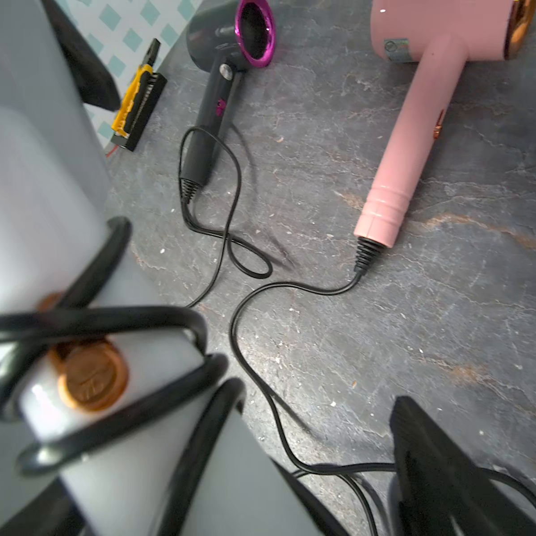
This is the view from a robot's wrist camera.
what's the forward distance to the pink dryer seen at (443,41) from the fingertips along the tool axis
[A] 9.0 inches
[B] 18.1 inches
A

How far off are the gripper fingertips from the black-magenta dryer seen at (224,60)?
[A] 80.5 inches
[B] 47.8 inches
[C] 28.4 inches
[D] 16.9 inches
D

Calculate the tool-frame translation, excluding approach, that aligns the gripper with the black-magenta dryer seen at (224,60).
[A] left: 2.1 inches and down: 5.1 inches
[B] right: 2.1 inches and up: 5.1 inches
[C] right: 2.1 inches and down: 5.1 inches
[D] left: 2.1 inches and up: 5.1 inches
D

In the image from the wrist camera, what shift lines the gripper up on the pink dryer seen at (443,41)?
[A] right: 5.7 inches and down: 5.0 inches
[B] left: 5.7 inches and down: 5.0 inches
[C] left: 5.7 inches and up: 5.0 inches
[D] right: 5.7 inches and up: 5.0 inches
D

